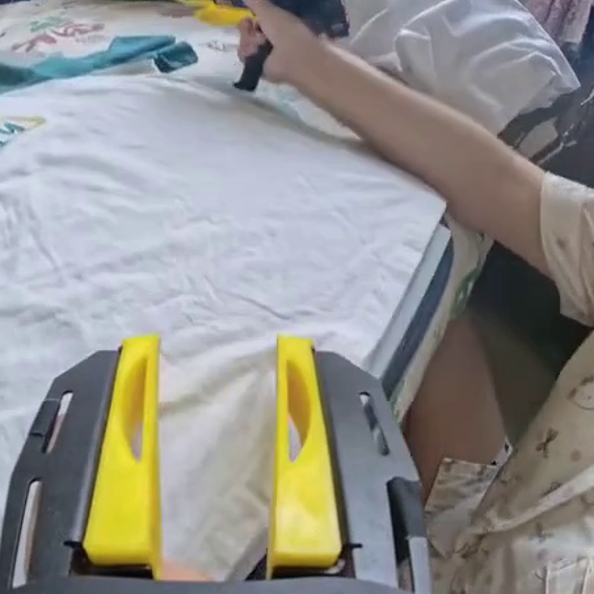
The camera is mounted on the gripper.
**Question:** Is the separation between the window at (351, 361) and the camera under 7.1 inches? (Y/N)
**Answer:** Not in this picture

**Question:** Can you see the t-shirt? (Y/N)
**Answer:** Y

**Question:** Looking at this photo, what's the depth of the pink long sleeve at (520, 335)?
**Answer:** Pink long sleeve not visible

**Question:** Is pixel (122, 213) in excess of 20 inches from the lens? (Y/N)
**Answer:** N

